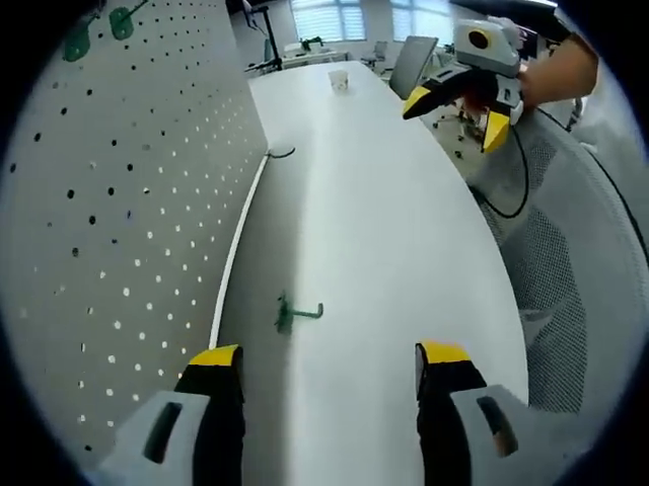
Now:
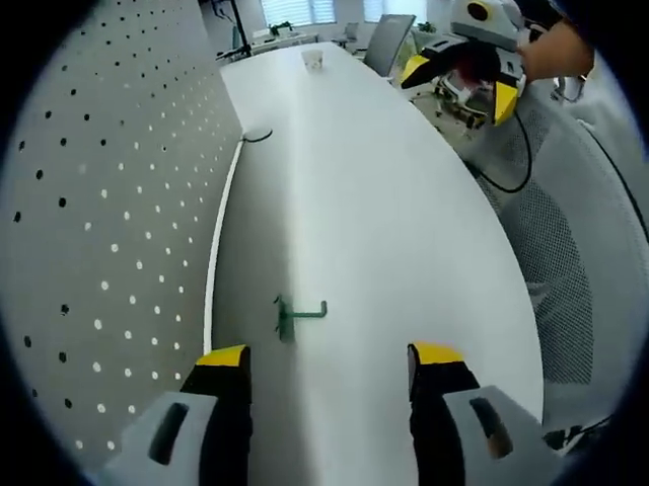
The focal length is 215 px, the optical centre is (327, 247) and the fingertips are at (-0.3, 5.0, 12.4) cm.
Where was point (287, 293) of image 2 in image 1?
[290, 292]
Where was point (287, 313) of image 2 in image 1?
[287, 310]
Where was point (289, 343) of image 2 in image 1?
[286, 337]
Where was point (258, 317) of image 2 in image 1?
[262, 312]
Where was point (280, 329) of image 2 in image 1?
[279, 324]
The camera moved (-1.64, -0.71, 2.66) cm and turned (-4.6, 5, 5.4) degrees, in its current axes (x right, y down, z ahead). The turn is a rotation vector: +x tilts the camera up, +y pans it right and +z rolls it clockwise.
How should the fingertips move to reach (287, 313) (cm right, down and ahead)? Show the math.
Match in image 1: (287, 310)
Lens distortion: small
Without the rotation = (287, 310) rotated by (4.6, -5, -5.4) degrees = (274, 297)
Disparity in y = 297 - 313 = -16 px
Pixels from centre = 297 - 247 = 50 px
Depth = (focal length × move down - pixels from centre × move ahead) / disparity = (215 × (-0.71) - 50 × 2.66) / (-16) = (-152.65 - 133) / (-16) = -285.65 / (-16) = 17.9 cm
Right of the camera ≈ -3.5 cm
Down from the camera ≈ 5.8 cm
Offset = (right, down, depth) - fingertips = (-3.5, 5.8, 17.9) - (-0.3, 5.0, 12.4) = (-3.2, 0.8, 5.5) cm
Is that point where the fingertips would close? no
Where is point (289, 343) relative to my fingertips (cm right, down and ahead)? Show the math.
Match in image 1: (286, 337)
Lens distortion: small
Without the rotation = (286, 337) rotated by (4.6, -5, -5.4) degrees = (276, 323)
Disparity in y = 323 - 343 = -20 px
Pixels from centre = 323 - 247 = 76 px
Depth = (focal length × move down - pixels from centre × move ahead) / disparity = (215 × (-0.71) - 76 × 2.66) / (-20) = (-152.65 - 202.16) / (-20) = -354.81 / (-20) = 17.7 cm
Right of the camera ≈ -3.4 cm
Down from the camera ≈ 8.7 cm
Offset = (right, down, depth) - fingertips = (-3.4, 8.7, 17.7) - (-0.3, 5.0, 12.4) = (-3.1, 3.7, 5.3) cm
Is that point where the fingertips would close? no
